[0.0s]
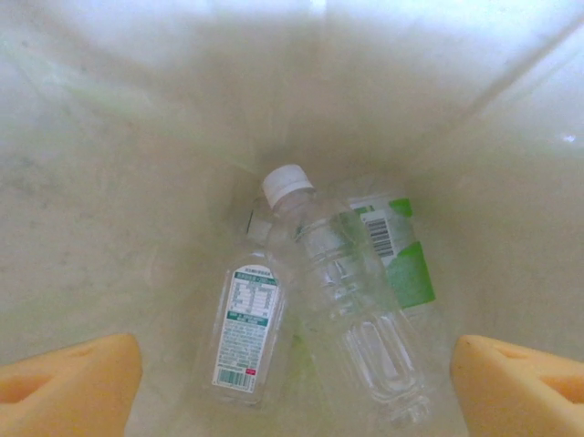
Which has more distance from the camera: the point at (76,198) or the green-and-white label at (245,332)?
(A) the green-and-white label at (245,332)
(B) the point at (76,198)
(A) the green-and-white label at (245,332)

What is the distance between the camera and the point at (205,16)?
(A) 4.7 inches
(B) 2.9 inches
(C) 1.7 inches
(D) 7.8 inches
(A) 4.7 inches

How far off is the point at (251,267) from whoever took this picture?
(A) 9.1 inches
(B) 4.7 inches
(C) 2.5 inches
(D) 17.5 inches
(A) 9.1 inches

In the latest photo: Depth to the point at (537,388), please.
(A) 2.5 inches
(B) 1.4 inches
(A) 2.5 inches

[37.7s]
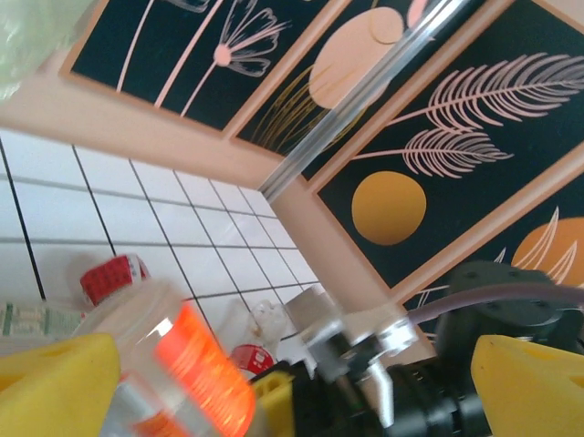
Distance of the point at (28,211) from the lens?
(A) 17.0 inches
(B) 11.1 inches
(A) 17.0 inches

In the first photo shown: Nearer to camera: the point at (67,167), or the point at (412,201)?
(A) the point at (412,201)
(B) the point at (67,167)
(B) the point at (67,167)

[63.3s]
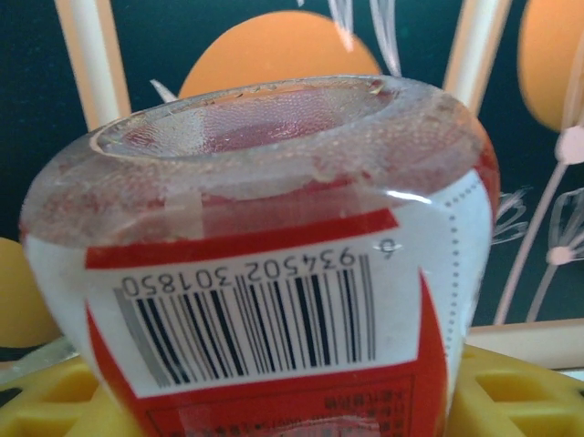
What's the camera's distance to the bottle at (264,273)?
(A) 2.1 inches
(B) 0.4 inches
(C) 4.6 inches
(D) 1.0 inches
(A) 2.1 inches

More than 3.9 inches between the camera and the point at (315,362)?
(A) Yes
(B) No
(B) No

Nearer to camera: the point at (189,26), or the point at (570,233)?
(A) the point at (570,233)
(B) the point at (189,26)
(B) the point at (189,26)

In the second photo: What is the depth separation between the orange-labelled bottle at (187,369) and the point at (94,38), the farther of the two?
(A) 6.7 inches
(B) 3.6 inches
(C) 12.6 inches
(C) 12.6 inches

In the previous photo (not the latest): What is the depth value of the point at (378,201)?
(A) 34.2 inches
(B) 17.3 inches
(A) 34.2 inches

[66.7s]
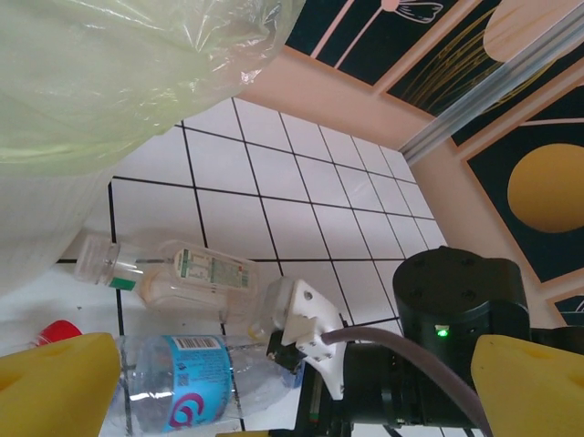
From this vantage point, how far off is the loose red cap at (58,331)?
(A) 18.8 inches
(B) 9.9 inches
(B) 9.9 inches

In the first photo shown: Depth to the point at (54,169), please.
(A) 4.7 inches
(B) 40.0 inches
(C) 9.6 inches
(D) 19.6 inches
(A) 4.7 inches

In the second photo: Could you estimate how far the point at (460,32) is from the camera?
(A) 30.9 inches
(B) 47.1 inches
(A) 30.9 inches

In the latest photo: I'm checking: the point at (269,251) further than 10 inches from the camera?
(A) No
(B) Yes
(B) Yes

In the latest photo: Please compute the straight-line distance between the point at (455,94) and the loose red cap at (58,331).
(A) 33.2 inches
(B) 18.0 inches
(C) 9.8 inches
(A) 33.2 inches

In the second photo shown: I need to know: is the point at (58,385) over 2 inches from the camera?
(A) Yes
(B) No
(A) Yes

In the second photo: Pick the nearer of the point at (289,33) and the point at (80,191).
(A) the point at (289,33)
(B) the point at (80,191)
(B) the point at (80,191)

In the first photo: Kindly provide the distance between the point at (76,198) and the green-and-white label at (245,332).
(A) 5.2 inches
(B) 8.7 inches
(A) 5.2 inches

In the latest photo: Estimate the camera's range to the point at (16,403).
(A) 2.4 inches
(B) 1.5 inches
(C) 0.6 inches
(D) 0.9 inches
(A) 2.4 inches

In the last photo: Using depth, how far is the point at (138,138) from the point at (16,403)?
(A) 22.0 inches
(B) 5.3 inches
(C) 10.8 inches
(B) 5.3 inches

